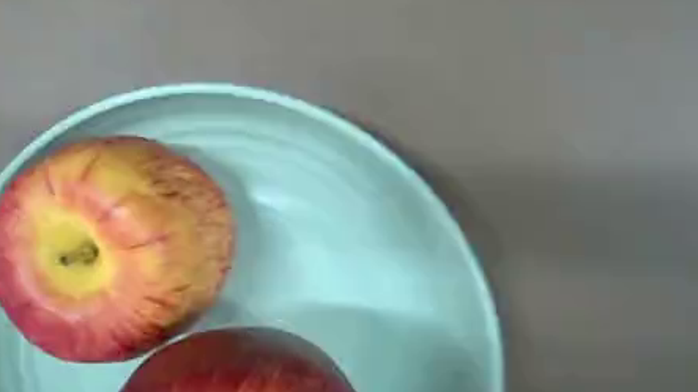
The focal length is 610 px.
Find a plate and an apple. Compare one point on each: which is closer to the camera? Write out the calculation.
Plate: pixel (356, 263), depth ~ 21.3 cm
Apple: pixel (111, 236), depth ~ 16.7 cm
Comparison: 16.7 < 21.3
Closer to the camera: apple
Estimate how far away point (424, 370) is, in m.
0.21
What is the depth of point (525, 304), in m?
0.21
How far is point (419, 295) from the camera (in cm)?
20.8
